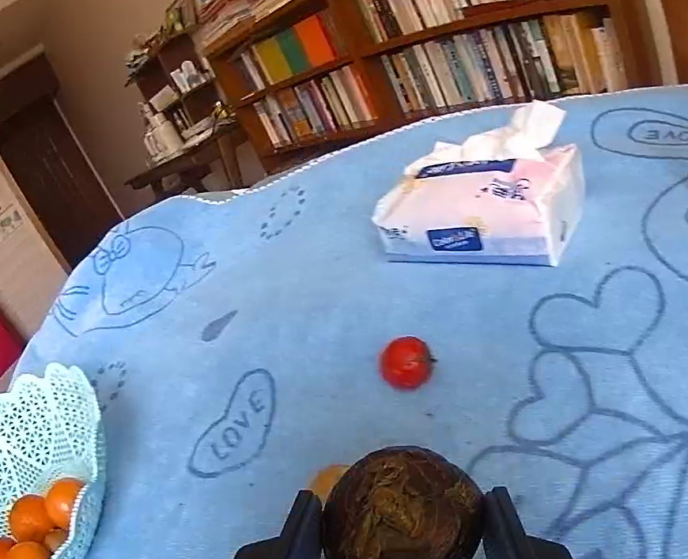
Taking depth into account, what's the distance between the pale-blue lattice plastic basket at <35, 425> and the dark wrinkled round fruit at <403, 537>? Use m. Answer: 0.4 meters.
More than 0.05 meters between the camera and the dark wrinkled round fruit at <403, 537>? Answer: Yes.
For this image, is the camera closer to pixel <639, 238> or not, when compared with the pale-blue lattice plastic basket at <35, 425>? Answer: Yes.
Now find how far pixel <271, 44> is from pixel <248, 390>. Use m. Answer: 1.8 meters.
